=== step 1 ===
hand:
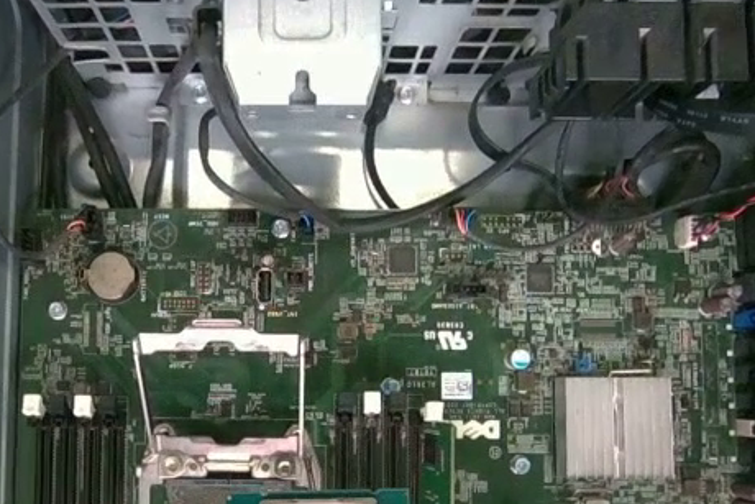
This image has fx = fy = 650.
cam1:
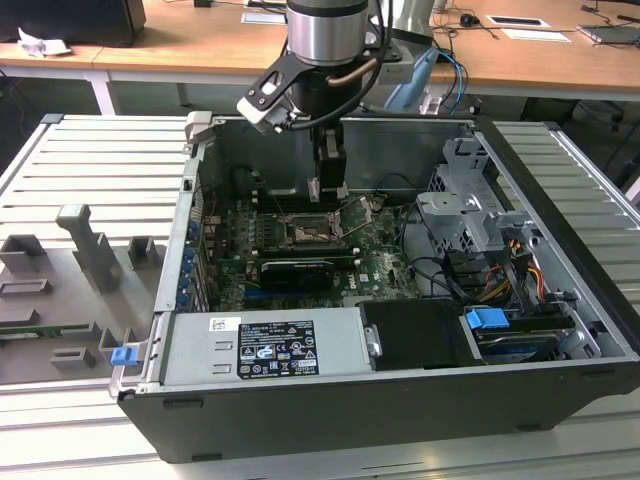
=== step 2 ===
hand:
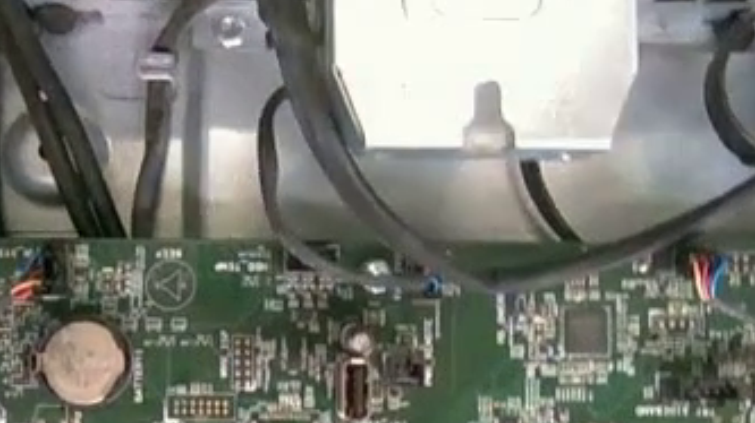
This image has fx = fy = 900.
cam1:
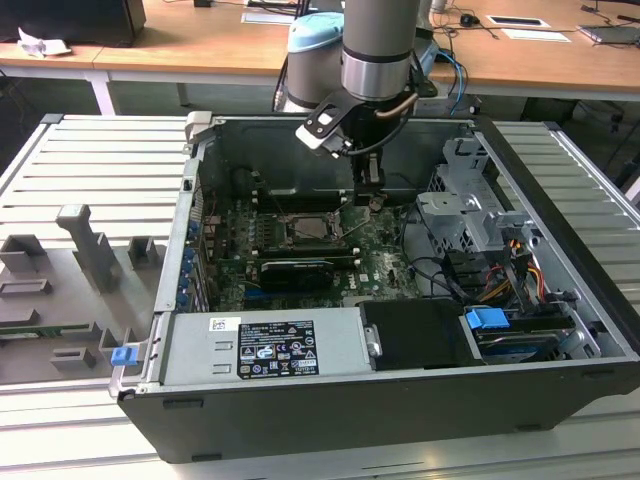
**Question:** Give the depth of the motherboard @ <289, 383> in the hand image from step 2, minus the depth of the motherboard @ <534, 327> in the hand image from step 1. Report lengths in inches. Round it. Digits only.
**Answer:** -2

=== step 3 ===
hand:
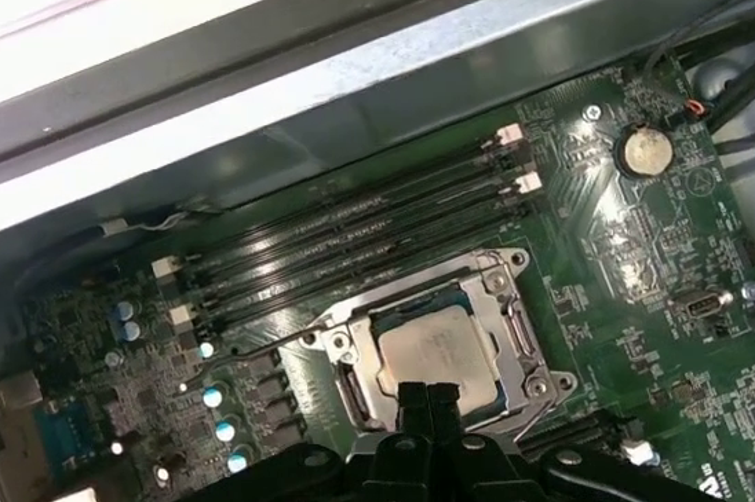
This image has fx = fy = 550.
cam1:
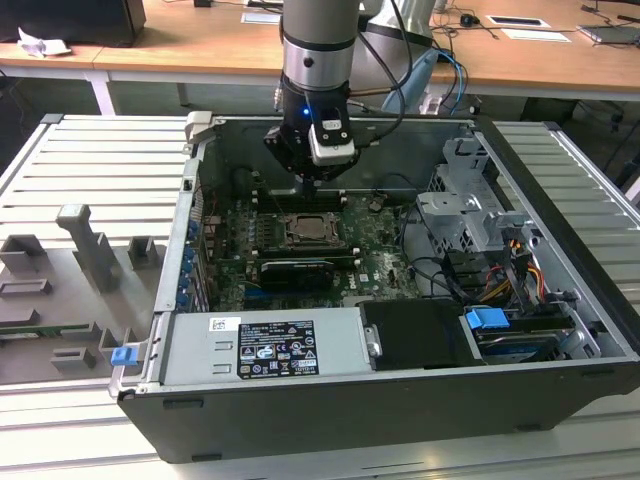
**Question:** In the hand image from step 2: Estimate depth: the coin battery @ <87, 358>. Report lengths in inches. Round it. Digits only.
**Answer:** 8

